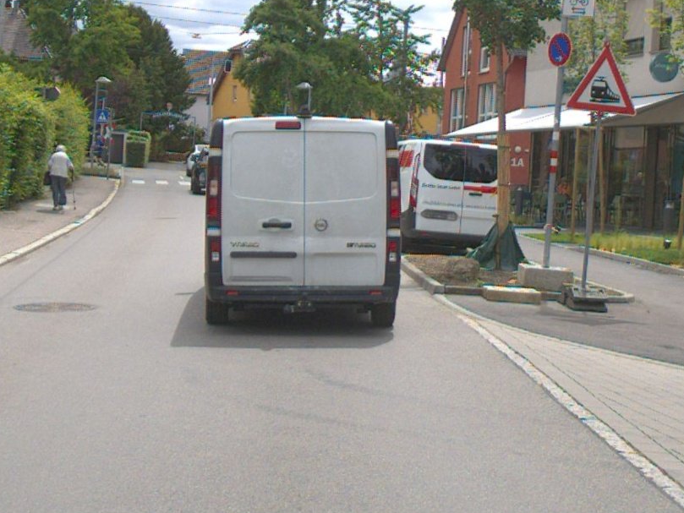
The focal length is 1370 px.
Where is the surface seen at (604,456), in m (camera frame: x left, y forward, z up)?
(-1.45, 7.58, -1.05)

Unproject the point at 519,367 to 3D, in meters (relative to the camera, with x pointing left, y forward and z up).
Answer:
(-1.40, 10.84, -0.83)

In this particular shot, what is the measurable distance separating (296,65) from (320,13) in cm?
1056

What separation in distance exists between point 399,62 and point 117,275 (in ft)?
193

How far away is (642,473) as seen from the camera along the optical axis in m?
7.23

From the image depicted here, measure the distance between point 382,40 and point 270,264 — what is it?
62939 millimetres

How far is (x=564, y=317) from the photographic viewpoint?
14778 mm

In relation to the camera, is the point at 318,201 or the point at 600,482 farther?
the point at 318,201

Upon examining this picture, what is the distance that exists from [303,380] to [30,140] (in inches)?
939

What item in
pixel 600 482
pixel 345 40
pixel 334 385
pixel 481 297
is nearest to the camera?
pixel 600 482

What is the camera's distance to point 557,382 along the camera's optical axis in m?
10.2

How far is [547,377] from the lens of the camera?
405 inches

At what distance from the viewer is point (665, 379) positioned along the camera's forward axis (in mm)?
11074

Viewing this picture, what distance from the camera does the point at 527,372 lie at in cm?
1064

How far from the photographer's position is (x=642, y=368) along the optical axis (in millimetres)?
11505

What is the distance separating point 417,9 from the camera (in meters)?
74.1

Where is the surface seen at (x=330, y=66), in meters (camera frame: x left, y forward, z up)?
(0.49, 57.07, 7.63)

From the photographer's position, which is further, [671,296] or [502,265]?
[502,265]

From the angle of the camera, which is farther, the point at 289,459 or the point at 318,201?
the point at 318,201

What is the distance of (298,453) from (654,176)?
30.1m

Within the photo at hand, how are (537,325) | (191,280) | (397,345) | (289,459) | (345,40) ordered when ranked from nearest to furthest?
(289,459) → (397,345) → (537,325) → (191,280) → (345,40)

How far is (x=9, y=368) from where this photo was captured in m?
10.5

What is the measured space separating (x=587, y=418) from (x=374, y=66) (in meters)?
56.3
